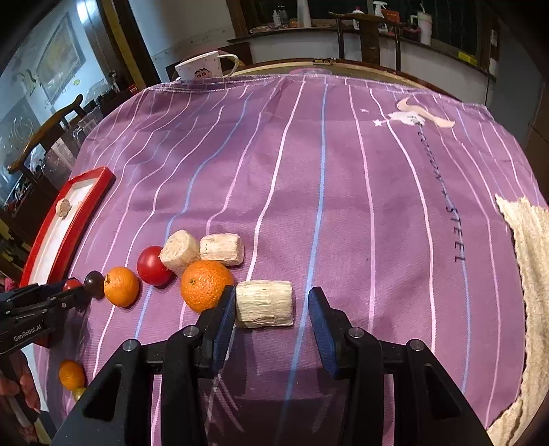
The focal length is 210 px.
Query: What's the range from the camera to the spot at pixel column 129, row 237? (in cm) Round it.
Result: 19 cm, roughly.
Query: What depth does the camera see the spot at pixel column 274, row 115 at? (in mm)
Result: It's about 249 mm away.
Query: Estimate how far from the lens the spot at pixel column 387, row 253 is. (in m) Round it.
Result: It's about 0.13 m away.
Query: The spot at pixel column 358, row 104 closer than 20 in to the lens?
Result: Yes
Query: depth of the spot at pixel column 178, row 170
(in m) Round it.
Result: Roughly 0.22 m.
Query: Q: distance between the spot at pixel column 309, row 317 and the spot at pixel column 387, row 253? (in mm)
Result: roughly 70 mm
